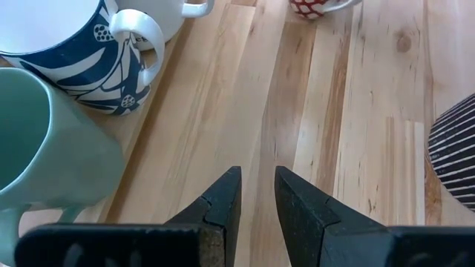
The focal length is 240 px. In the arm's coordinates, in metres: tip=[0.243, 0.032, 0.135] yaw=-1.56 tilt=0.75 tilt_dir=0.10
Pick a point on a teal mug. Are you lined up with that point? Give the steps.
Teal mug: pixel (44, 148)
Where the gripper would land, going straight down: (261, 210)
Error right in the picture ≈ -0.116 m
Error up in the picture ≈ 0.019 m
Picture right, in the arm's axes = (cos(yaw), sin(yaw)) = (cos(-1.56), sin(-1.56)) = (0.011, -1.000)
Picture up, in the arm's axes = (-sin(yaw), cos(yaw)) = (1.000, 0.011)
Move = error right × picture right + error up × picture up = -0.116 × (0.011, -1.000) + 0.019 × (1.000, 0.011) = (0.018, 0.116) m
Goal = tip + move = (0.243, 0.032) + (0.018, 0.116) = (0.261, 0.148) m
Length of the move = √(0.018² + 0.116²) = 0.117 m
Lined up (within 0.02 m)? 0.117 ≥ 0.02, so no
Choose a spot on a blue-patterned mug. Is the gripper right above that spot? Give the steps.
Blue-patterned mug: pixel (74, 51)
Where the gripper would land, going straight down: (261, 210)
Error right in the picture ≈ -0.114 m
Error up in the picture ≈ 0.083 m
Picture right, in the arm's axes = (cos(yaw), sin(yaw)) = (cos(-1.56), sin(-1.56)) = (0.011, -1.000)
Picture up, in the arm's axes = (-sin(yaw), cos(yaw)) = (1.000, 0.011)
Move = error right × picture right + error up × picture up = -0.114 × (0.011, -1.000) + 0.083 × (1.000, 0.011) = (0.082, 0.115) m
Goal = tip + move = (0.243, 0.032) + (0.082, 0.115) = (0.325, 0.147) m
Length of the move = √(0.082² + 0.115²) = 0.141 m
Lined up (within 0.02 m)? 0.141 ≥ 0.02, so no
